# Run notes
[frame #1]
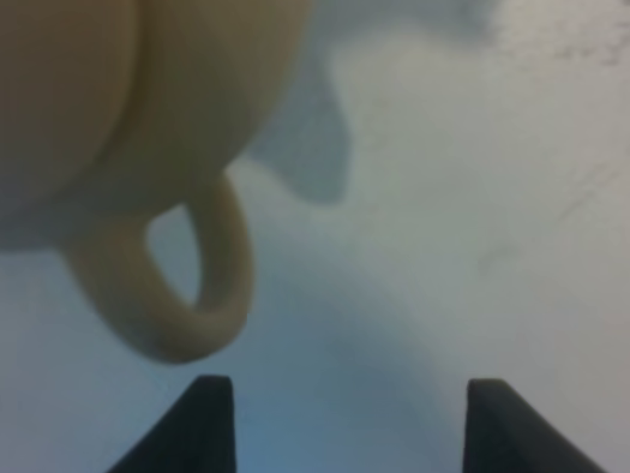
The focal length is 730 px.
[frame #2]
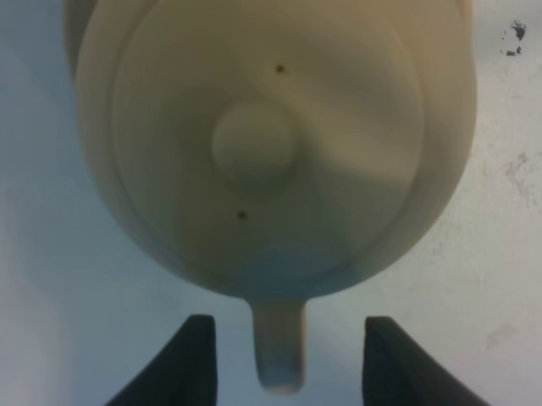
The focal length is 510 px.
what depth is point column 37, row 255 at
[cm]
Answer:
19.9 cm
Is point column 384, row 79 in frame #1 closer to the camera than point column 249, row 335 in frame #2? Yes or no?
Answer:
yes
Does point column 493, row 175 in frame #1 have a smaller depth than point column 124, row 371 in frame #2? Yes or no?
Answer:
yes
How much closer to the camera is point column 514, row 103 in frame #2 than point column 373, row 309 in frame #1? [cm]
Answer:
3.5 cm
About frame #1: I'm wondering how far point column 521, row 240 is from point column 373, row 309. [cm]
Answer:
4.3 cm
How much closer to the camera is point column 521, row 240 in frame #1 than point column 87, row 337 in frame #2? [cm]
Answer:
3.0 cm
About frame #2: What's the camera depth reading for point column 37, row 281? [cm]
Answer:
20.4 cm
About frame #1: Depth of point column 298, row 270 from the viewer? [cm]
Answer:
19.1 cm
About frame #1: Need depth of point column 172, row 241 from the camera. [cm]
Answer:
18.5 cm
